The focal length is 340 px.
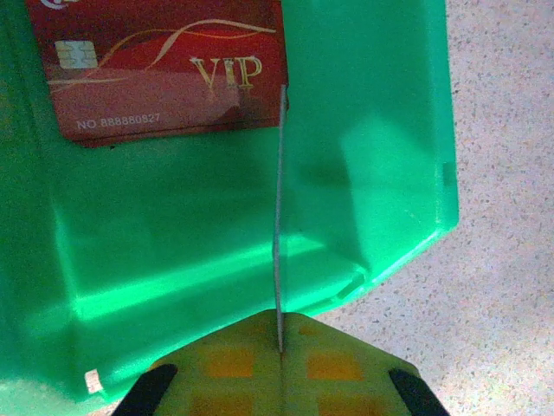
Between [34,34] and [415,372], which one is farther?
[34,34]

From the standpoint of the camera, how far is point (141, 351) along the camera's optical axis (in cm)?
10.0

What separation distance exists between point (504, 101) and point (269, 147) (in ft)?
0.634

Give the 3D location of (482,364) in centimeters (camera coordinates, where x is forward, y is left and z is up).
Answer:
(25.7, -15.8, -12.1)

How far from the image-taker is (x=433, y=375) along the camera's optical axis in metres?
0.230

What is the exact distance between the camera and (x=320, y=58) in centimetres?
12.6

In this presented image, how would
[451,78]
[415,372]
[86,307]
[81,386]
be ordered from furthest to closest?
1. [451,78]
2. [86,307]
3. [81,386]
4. [415,372]

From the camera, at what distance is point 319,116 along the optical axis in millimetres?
133

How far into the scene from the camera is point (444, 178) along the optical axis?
98mm

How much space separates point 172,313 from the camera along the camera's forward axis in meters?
0.114

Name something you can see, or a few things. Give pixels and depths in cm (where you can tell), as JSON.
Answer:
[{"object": "green tray", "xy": [372, 129], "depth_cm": 11.3}, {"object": "red card", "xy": [164, 70], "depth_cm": 12.2}, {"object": "thin card", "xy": [278, 217]}]

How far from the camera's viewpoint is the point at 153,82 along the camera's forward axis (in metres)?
0.121

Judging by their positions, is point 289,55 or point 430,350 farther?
point 430,350

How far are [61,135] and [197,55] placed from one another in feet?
0.183

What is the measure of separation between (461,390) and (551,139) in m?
0.212

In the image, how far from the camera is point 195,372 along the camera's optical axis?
0.200 ft

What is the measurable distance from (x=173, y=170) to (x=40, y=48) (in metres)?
0.056

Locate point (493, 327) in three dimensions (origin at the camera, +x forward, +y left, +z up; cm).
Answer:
(25.9, -16.9, -9.3)
